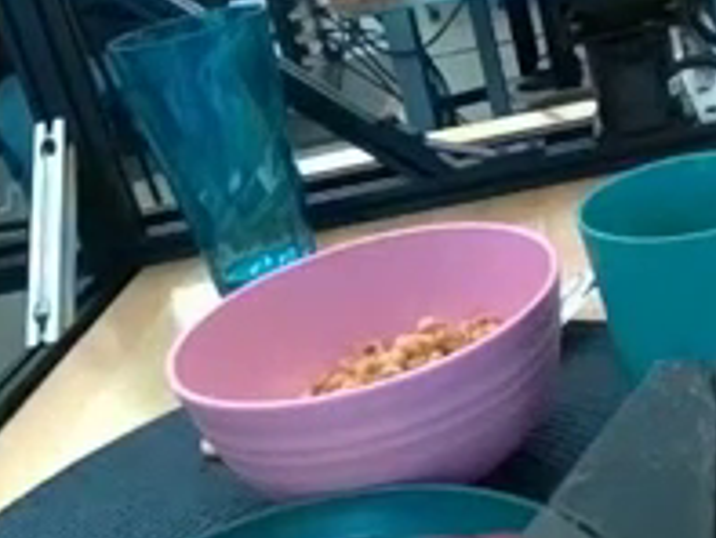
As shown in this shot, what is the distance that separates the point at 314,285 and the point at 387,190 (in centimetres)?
26.4

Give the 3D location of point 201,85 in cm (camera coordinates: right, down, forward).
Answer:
(-8.6, -10.6, 70.1)

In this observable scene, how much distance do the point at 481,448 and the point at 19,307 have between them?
0.451 metres

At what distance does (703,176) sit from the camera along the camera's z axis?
16.21 inches

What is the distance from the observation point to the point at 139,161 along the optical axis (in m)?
0.862

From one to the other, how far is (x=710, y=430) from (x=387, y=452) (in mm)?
361

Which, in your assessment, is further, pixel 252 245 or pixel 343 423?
pixel 252 245

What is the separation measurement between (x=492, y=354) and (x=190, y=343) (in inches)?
5.01

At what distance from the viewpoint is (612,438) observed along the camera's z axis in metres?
0.085

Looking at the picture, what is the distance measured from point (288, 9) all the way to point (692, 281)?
6.801ft

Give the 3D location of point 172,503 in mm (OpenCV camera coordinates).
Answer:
(-73, 96, 511)

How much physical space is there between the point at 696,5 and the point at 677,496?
2.255 feet

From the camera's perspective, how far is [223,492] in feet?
1.670

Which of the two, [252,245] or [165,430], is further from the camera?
[252,245]

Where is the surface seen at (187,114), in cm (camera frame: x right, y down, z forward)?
(-9.5, -9.0, 70.6)

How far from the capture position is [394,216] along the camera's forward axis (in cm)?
80.2

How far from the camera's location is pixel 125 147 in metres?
0.842

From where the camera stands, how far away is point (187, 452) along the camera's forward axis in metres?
0.556

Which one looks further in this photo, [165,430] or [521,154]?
[521,154]

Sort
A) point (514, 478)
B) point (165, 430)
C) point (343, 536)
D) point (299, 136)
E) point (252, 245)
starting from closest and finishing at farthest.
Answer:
1. point (343, 536)
2. point (514, 478)
3. point (165, 430)
4. point (252, 245)
5. point (299, 136)

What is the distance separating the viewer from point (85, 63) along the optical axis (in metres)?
0.806

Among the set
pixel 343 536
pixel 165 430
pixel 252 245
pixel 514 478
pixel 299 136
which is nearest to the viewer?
pixel 343 536

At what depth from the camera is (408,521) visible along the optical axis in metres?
0.404
